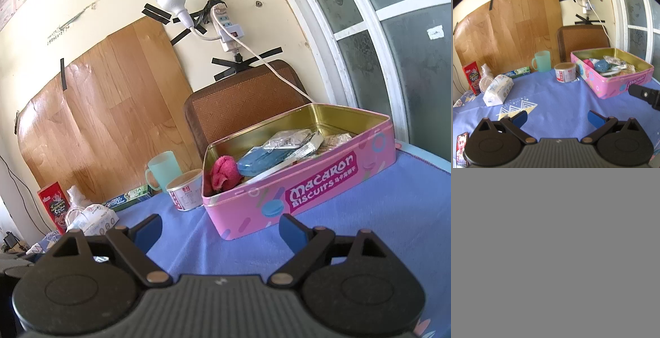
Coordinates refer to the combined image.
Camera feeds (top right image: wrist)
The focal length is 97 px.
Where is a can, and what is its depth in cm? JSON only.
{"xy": [565, 74], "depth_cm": 34.7}
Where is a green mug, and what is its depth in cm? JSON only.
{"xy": [542, 61], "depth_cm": 46.6}
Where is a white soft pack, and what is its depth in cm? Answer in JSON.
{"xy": [498, 89], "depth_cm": 31.4}
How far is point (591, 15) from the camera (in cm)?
45.9
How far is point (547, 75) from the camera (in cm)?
44.9
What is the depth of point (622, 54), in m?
0.44
